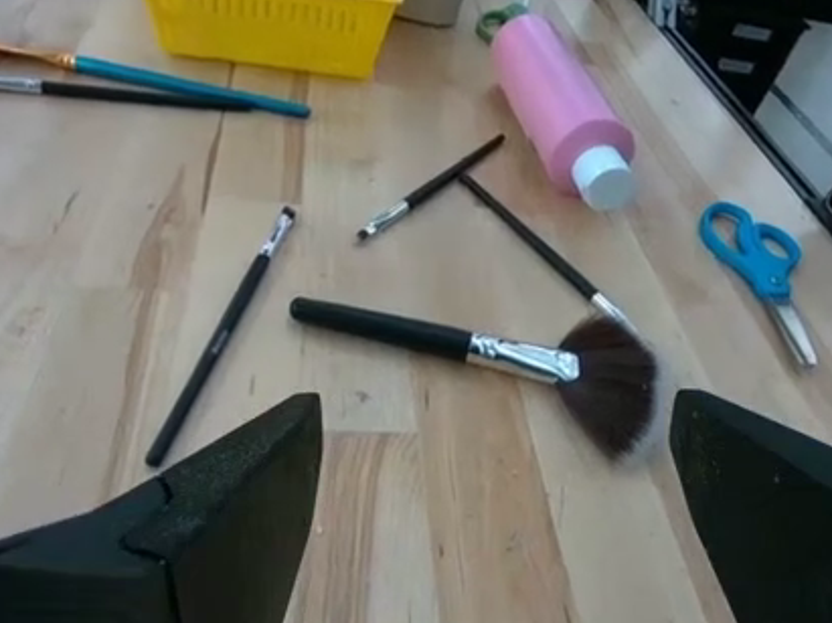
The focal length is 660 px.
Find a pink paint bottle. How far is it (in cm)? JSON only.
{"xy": [584, 142], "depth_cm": 33.7}
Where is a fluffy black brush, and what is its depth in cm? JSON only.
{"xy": [602, 367], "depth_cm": 25.7}
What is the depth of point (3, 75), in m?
0.336
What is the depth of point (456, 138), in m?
0.383
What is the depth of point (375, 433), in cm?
22.7
